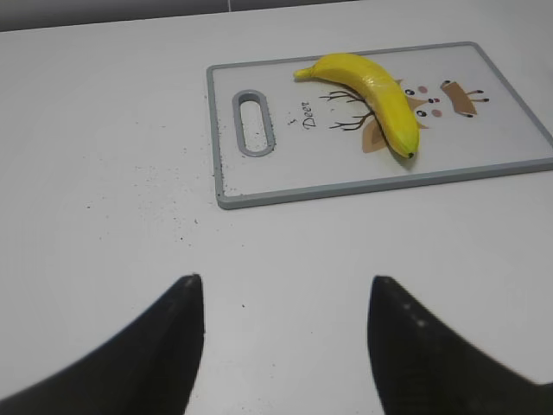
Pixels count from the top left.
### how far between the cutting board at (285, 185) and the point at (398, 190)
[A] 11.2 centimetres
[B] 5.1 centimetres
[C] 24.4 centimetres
[A] 11.2 centimetres

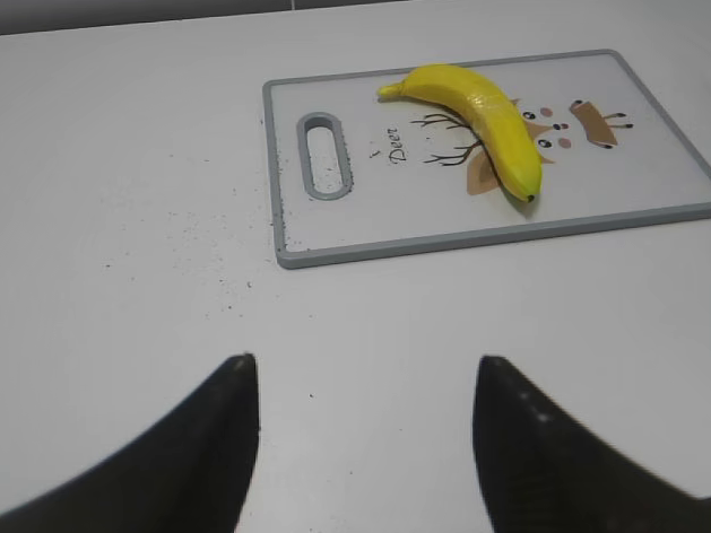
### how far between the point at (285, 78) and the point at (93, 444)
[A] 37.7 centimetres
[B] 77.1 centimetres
[A] 37.7 centimetres

